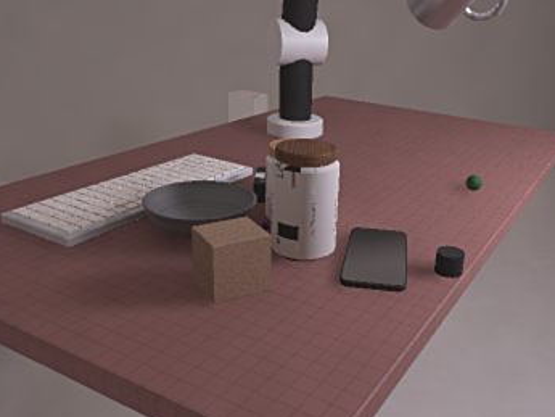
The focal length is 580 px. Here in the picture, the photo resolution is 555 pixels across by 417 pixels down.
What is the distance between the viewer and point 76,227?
74.9 centimetres

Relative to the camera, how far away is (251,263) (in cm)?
61.6

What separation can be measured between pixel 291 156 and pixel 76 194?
0.361 m

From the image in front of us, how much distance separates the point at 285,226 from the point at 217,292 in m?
0.125

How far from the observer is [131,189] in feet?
2.893

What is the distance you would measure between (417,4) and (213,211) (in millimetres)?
388

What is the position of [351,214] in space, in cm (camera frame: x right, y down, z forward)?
(10.8, 1.0, 84.4)

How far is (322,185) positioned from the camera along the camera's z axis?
0.666 m

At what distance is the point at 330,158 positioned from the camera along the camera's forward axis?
2.181ft

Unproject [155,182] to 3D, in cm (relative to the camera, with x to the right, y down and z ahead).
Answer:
(-18.3, -3.8, 91.2)

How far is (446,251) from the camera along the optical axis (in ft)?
2.199

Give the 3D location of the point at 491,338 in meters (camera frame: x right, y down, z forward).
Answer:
(0.825, 0.504, 2.170)

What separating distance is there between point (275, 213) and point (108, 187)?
1.019ft

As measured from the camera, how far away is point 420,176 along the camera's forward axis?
3.341 feet

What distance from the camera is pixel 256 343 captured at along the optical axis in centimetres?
54.6

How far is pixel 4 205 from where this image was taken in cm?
86.1
